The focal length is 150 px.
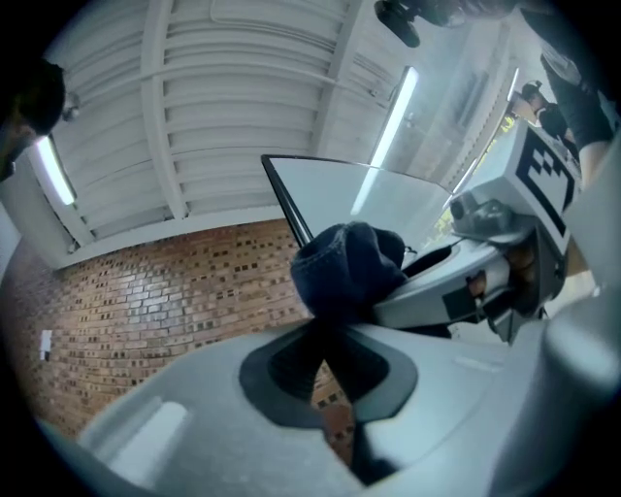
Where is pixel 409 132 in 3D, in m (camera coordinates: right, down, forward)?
(1.389, -1.745, 1.640)

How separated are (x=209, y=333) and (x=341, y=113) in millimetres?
2161

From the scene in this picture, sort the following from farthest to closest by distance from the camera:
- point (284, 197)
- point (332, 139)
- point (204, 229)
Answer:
point (332, 139) > point (204, 229) > point (284, 197)

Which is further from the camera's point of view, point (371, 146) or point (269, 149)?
point (371, 146)

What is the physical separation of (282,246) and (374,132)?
175.9 centimetres

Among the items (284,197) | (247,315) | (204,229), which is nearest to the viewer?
(284,197)

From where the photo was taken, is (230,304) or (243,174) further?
(243,174)

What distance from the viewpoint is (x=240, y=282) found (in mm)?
954

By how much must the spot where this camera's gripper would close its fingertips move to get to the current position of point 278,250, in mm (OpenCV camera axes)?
(-323, -37, 1091)

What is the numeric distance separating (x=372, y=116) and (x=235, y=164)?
1.59 m

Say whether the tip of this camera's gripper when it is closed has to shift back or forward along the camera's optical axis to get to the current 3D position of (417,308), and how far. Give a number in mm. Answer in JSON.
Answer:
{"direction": "back", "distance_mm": 39}

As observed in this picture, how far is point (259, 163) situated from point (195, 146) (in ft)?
2.03

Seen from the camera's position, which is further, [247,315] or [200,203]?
[200,203]

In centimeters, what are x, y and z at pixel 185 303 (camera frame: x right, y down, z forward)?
(-86.8, 36.1, 75.3)

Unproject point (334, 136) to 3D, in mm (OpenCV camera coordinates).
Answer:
(188, -1230, 1373)

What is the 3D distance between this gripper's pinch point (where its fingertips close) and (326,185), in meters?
0.25

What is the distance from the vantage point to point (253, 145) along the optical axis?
1139 mm

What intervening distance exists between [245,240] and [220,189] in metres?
0.68

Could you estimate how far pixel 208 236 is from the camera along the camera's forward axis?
1.09 metres

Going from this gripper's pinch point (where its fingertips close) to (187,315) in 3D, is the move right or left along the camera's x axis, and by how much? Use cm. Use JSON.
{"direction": "left", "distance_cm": 83.2}

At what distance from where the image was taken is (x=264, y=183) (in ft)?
4.91

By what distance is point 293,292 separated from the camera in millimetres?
1023

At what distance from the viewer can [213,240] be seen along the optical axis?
3.555 feet

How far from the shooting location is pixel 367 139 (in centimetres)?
153.2

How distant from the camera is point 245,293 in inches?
36.34

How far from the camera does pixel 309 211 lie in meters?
0.22

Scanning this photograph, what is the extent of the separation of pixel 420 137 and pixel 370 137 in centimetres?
94.3
